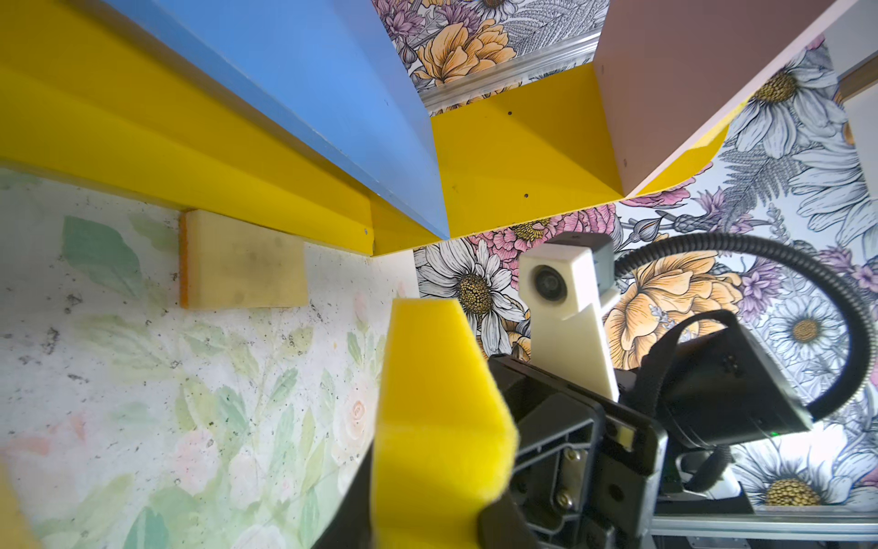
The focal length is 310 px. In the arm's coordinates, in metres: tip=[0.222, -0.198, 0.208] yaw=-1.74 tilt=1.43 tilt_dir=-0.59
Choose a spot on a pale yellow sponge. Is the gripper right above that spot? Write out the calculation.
Pale yellow sponge: at (242, 261)
Spot straight below the gripper: (24, 475)
Offset right in the image ≈ 0.041 m
Offset up in the image ≈ 0.143 m
Image right, in the arm's axes = (cos(yaw), sin(yaw)) = (cos(-1.74), sin(-1.74)) = (-0.168, -0.986)
Image up, in the arm's axes = (-sin(yaw), cos(yaw)) = (0.986, -0.168)
Move = offset right · image right + offset up · image up = 0.041 · (-0.168, -0.986) + 0.143 · (0.986, -0.168) = (0.134, -0.064) m
Goal = tip + move = (0.222, -0.198) + (0.134, -0.064) = (0.356, -0.262) m
Distance to move = √(0.134² + (-0.064)²) = 0.148 m
Lined up (within 0.02 m)? 0.148 ≥ 0.02, so no
